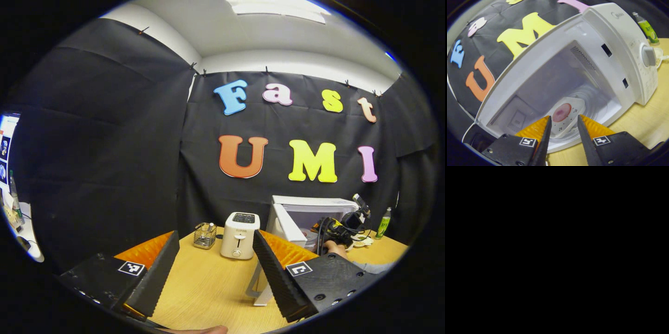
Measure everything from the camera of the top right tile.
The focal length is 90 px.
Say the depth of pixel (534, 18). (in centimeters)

Its depth is about 42 centimeters.

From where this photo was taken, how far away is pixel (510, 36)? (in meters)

About 0.44 meters.

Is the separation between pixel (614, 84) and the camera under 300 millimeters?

Yes.

